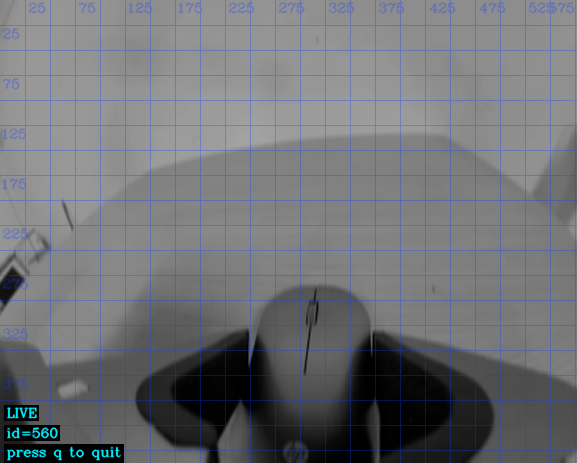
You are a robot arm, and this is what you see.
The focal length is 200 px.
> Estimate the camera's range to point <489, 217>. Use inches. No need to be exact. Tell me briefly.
It's 7 inches away.
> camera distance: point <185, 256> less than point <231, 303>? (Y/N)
N
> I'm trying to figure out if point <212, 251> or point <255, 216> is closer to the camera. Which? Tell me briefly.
Point <212, 251>, by the look of it.
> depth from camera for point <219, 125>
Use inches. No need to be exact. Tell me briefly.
Roughly 22 inches from the viewpoint.
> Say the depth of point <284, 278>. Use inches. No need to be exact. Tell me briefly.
Somewhere near 7 inches.
